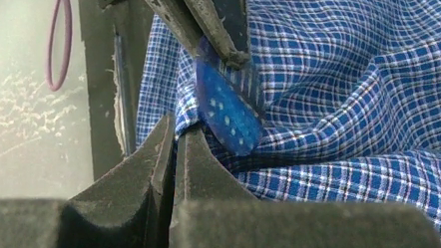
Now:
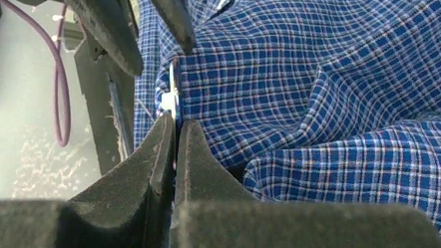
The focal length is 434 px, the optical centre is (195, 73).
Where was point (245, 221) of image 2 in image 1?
on the gripper
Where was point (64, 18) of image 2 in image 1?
out of view
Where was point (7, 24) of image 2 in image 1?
out of view
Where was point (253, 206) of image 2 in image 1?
on the gripper
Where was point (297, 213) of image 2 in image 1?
on the gripper
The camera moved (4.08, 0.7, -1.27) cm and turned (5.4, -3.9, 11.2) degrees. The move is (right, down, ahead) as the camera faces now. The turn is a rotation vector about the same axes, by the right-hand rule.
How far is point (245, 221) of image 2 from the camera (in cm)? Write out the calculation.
In image 1: it moves with the camera, so can't triangulate
Estimated depth ≈ 3.2 cm
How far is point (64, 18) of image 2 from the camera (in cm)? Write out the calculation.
In image 1: out of view, so can't triangulate
Estimated depth ≈ 62.1 cm
